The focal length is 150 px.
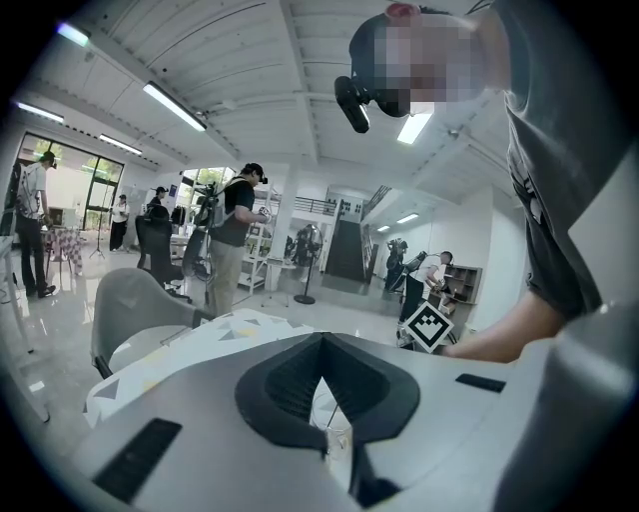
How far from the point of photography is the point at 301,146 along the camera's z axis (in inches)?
95.35

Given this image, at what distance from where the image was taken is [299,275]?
3246 mm

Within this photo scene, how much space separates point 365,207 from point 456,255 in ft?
7.816

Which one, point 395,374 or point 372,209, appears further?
point 372,209

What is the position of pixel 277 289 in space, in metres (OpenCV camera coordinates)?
(-0.917, 0.651, 3.090)

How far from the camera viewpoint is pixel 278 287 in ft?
10.289

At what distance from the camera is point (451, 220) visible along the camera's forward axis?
2.715 meters

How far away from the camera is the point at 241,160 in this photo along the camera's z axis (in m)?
2.829

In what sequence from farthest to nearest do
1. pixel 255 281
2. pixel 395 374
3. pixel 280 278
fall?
pixel 280 278
pixel 255 281
pixel 395 374

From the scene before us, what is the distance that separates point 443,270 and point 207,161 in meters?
6.066

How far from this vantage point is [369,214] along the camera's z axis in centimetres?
367.4

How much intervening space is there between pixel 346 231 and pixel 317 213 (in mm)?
893

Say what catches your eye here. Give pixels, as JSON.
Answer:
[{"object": "cup", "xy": [337, 441]}]

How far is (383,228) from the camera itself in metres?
3.869

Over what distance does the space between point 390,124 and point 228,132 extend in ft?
9.208

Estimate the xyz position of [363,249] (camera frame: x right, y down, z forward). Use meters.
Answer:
(1.137, -0.243, 3.840)

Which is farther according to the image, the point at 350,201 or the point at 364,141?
the point at 350,201

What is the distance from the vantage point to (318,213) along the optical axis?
12.094 feet
